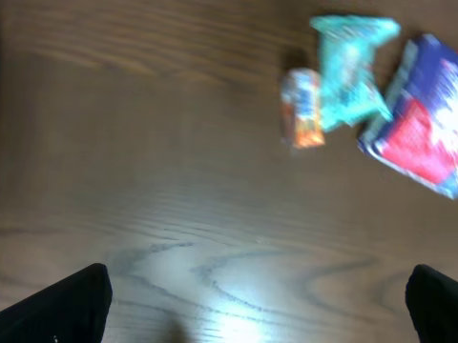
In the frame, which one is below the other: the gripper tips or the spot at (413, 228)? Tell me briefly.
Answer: The gripper tips appear below the spot at (413, 228) in the frame.
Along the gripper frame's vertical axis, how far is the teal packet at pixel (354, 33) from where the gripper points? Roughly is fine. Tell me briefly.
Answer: The gripper should go 6 centimeters up.
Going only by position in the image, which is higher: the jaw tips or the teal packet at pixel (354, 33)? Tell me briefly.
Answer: In the image, the teal packet at pixel (354, 33) appears higher than the jaw tips.
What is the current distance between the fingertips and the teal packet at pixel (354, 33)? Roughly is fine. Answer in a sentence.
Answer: Right now, the teal packet at pixel (354, 33) is 30 centimeters from the gripper tips.
